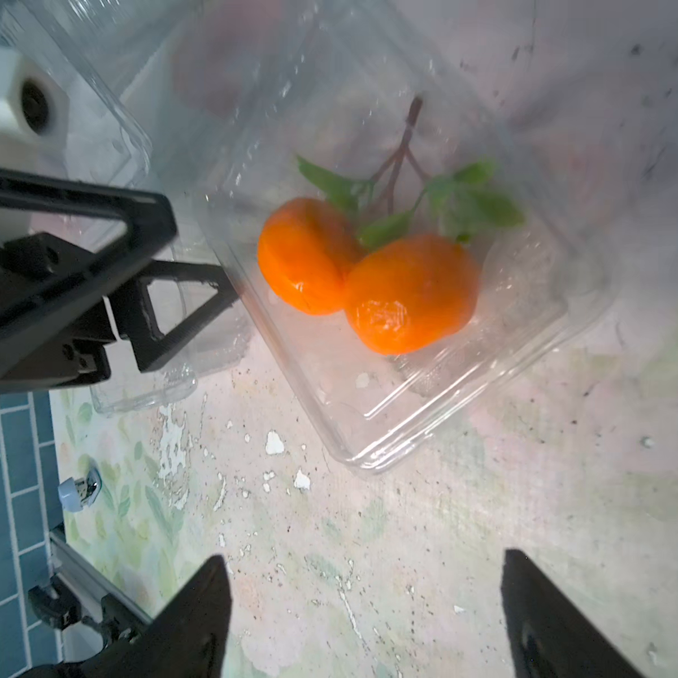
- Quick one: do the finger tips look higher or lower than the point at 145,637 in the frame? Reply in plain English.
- The finger tips are higher in the frame.
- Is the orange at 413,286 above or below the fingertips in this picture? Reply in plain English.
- The orange at 413,286 appears above the fingertips in the picture.
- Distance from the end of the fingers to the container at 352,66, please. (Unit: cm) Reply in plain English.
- I estimate 23.9 cm.
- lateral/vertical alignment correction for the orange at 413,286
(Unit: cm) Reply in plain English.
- Roughly 2.2 cm to the right and 4.2 cm up.
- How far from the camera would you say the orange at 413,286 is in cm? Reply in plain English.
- Looks like 15.1 cm.
